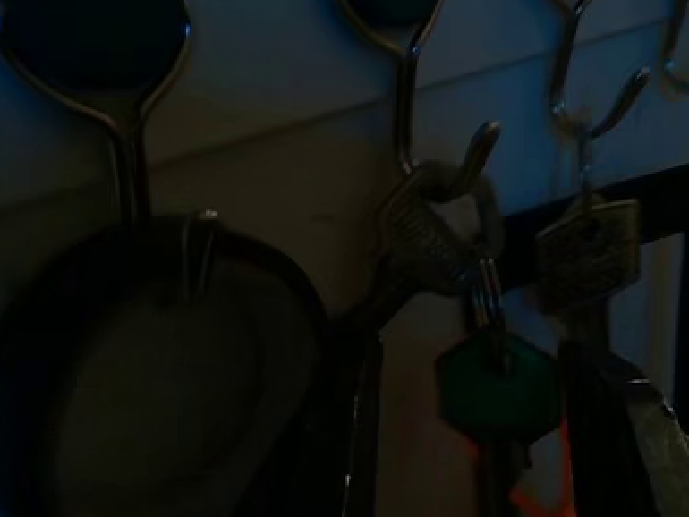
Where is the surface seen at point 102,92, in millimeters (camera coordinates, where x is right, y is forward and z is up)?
(-25, 80, 17)

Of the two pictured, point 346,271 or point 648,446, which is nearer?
point 648,446

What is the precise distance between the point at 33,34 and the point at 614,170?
0.379 ft

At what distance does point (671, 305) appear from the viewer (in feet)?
0.562

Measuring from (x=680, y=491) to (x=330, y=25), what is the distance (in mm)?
71

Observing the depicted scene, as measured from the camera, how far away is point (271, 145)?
100 millimetres

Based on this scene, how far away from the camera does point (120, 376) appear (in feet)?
0.300

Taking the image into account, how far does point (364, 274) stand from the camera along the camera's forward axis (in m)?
0.114

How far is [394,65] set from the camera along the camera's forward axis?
0.345 ft

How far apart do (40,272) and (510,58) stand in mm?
79

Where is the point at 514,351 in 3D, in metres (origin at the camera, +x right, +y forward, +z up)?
(0.025, 0.105, -0.014)

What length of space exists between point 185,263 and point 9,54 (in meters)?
0.028

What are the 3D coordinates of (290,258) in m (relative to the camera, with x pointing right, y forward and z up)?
(-0.007, 0.099, 0.000)

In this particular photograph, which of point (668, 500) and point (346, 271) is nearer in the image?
point (668, 500)

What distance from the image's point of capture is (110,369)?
9.0 cm

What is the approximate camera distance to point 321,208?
0.107 metres

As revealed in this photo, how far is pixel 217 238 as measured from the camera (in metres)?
0.090

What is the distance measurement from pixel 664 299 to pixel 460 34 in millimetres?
94

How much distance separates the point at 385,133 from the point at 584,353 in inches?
1.70

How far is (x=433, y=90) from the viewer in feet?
0.371
